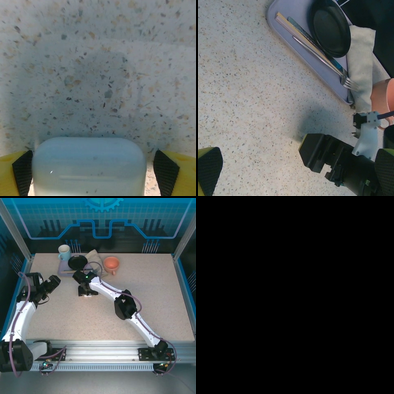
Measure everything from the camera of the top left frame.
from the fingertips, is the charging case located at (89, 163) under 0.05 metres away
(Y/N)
Y.
